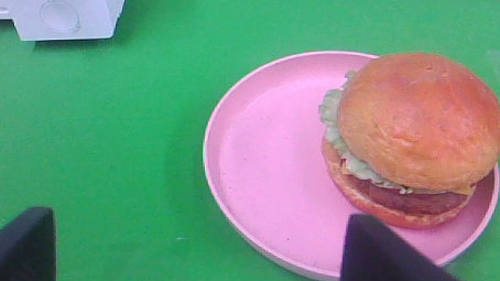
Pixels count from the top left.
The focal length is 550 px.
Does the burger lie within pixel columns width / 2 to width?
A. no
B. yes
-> B
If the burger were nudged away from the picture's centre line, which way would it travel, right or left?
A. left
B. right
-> B
